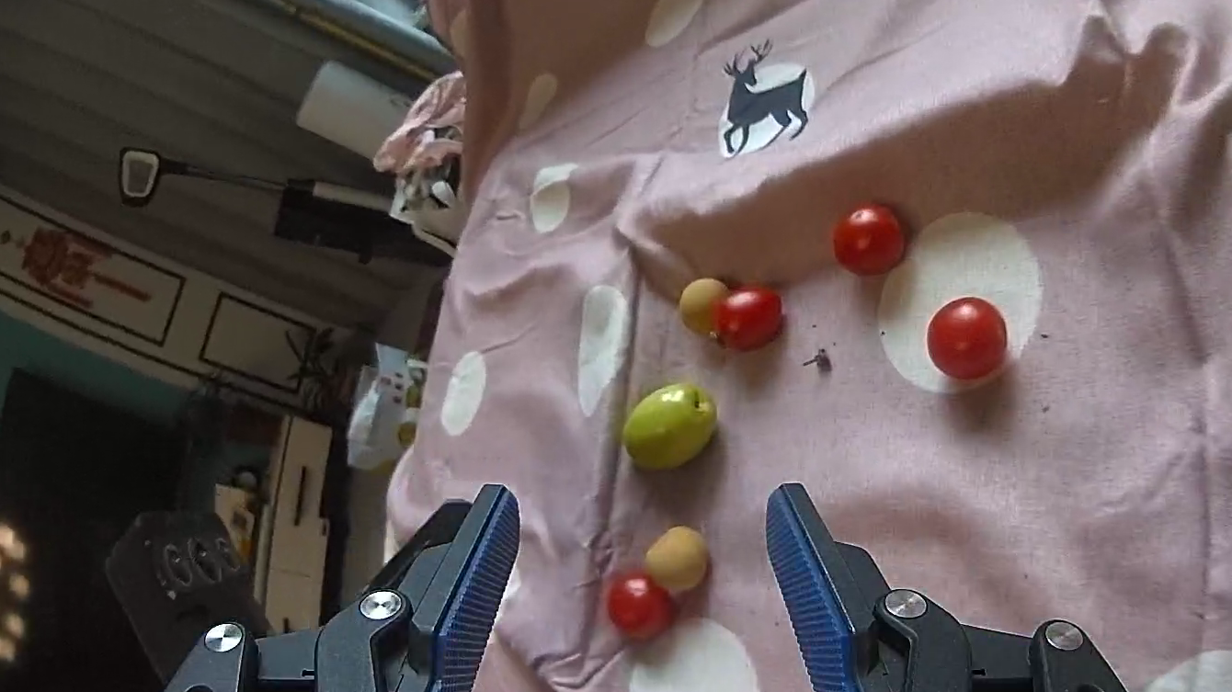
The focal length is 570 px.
If I'm looking through this camera, how far away is the green fruit seen at (672,422) in mm? A rough figure will do. Leave out the unit.
Answer:
241
Give your best guess for how wide the green fruit seen at (672,422) is. (Unit: mm) A rough figure will do. Leave out the unit.
Answer:
45
Depth to the tomato seen at (963,338), please. (Unit: mm) A rough figure will do. Leave out the unit.
Answer:
163
